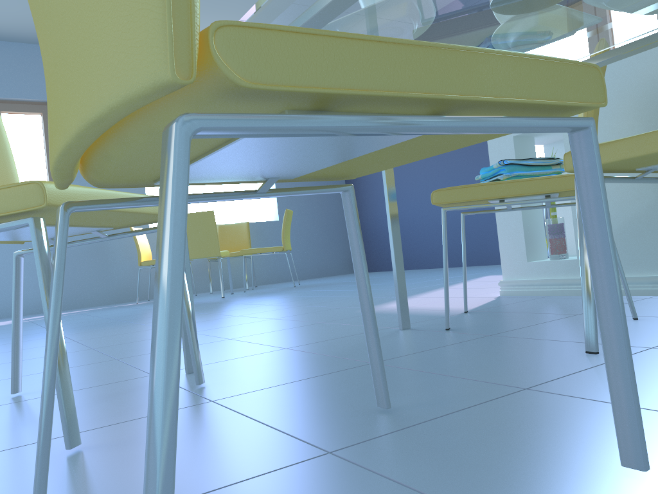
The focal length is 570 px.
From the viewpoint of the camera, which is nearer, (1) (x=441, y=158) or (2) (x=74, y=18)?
(2) (x=74, y=18)

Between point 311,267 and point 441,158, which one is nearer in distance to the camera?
point 441,158

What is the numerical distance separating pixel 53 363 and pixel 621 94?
1868 millimetres

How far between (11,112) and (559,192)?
5286mm

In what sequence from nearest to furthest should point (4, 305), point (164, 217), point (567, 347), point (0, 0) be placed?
point (164, 217)
point (567, 347)
point (0, 0)
point (4, 305)

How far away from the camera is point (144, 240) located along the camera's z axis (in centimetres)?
535

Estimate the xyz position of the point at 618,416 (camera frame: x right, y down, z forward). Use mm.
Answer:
(268, 157, 528)

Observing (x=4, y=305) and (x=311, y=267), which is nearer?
(x=4, y=305)

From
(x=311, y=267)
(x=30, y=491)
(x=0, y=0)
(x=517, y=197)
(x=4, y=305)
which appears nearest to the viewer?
(x=30, y=491)

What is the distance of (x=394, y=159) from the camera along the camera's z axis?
27.0 inches

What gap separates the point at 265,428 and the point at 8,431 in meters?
0.46

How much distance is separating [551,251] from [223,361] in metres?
1.33

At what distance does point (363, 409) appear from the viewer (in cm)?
84

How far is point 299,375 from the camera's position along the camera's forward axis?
3.76 ft

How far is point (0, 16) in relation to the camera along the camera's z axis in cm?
472

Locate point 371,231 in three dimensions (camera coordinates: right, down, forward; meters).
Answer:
(0.50, -0.19, 6.70)

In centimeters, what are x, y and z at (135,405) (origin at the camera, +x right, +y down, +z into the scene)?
(-35, 29, 103)

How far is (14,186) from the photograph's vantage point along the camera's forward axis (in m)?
0.80

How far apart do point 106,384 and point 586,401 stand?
984mm

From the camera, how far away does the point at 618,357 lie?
0.52 meters

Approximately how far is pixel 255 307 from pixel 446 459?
8.49 feet

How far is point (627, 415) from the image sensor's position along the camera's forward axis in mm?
521

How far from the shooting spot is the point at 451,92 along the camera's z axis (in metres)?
0.41
